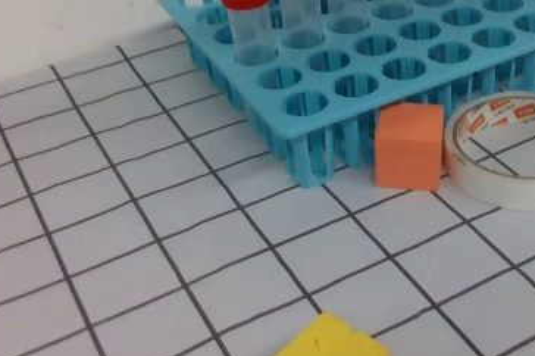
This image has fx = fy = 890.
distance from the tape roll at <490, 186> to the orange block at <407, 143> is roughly 5.1 centimetres
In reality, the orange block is 3.6 centimetres wide.
